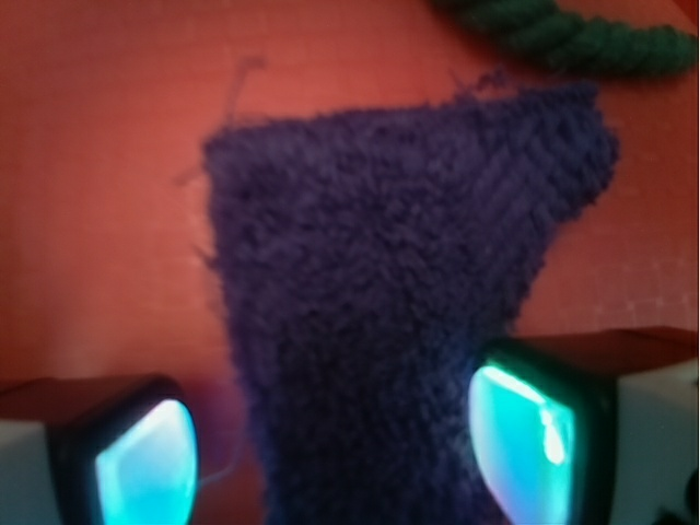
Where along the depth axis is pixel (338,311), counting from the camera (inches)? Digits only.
2.7
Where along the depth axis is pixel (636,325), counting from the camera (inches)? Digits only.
2.9
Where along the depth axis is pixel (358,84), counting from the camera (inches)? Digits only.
3.1
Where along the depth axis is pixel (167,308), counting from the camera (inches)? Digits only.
2.8
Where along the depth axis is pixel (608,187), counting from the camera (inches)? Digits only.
3.0
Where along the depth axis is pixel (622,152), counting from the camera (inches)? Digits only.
3.1
